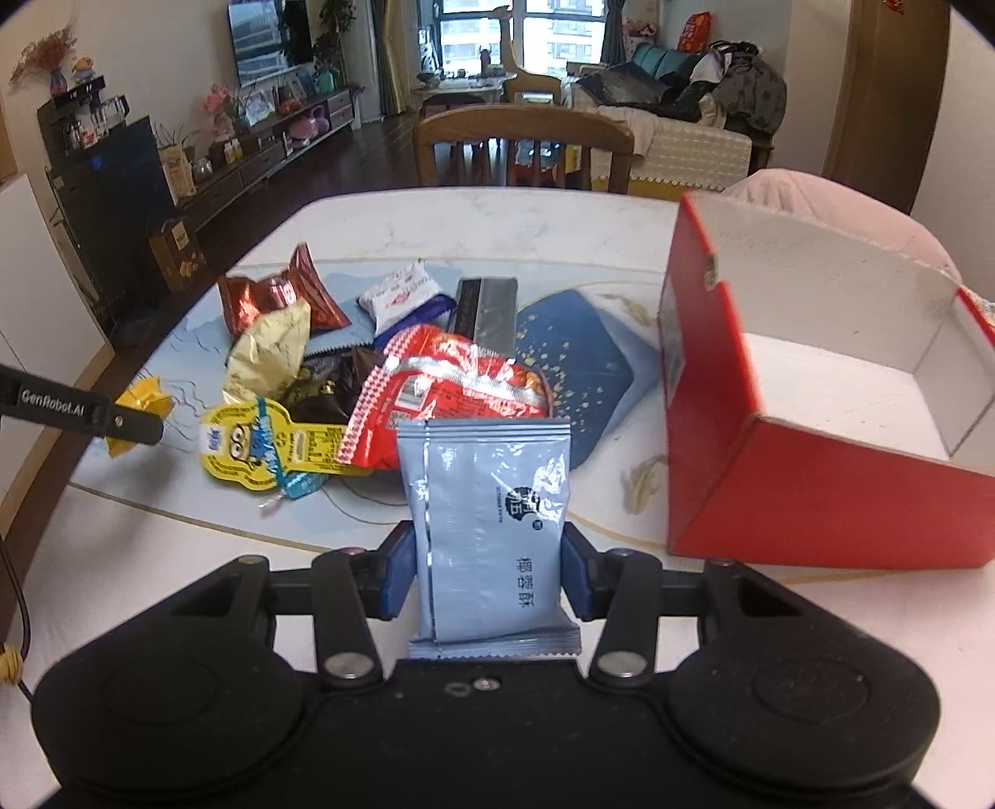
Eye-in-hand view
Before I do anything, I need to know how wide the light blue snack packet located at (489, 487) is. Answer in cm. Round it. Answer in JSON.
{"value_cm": 4}
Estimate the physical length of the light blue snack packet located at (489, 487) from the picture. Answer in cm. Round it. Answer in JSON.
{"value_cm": 7}
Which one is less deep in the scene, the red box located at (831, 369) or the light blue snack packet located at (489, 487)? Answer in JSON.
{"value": "light blue snack packet"}
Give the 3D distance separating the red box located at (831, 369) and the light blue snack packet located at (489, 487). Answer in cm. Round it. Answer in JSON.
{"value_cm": 33}
